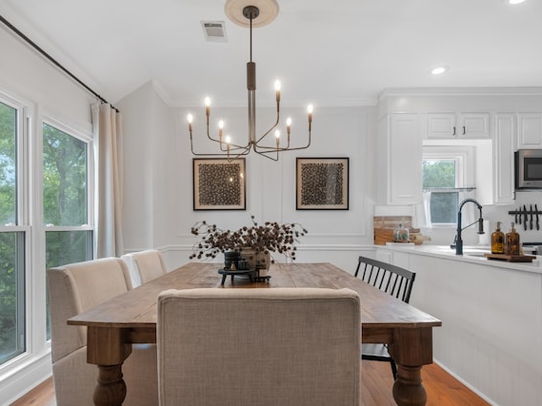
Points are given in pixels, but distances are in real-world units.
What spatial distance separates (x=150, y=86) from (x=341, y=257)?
2896mm

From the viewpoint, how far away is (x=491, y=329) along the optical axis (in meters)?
2.20

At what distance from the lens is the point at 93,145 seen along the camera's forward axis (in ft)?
10.7

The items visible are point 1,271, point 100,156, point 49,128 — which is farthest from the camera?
point 100,156

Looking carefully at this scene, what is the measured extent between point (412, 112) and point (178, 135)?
107 inches

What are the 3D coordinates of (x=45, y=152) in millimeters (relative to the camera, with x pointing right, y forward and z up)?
(-1735, 2634, 388)

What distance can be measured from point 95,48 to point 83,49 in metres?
0.10

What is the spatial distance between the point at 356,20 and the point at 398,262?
2320mm

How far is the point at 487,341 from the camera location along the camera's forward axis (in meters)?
2.24

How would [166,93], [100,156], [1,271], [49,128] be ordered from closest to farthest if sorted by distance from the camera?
[1,271] < [49,128] < [100,156] < [166,93]

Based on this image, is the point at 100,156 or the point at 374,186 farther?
the point at 374,186

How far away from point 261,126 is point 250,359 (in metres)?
3.56

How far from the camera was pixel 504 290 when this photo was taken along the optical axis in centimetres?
210

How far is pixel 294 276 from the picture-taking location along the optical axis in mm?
2281

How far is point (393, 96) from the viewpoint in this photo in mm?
3954

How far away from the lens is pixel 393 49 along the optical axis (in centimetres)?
308

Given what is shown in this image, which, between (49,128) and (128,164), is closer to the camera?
(49,128)

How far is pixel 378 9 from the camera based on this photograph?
2.47 meters

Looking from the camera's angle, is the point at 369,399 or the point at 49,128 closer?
the point at 369,399

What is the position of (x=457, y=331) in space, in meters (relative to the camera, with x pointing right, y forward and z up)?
(1.36, 2.59, -0.94)

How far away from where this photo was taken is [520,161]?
3.87 m

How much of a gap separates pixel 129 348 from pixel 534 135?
4.55 metres

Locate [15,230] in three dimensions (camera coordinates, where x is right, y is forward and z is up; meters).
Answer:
(-1.70, 2.27, -0.18)
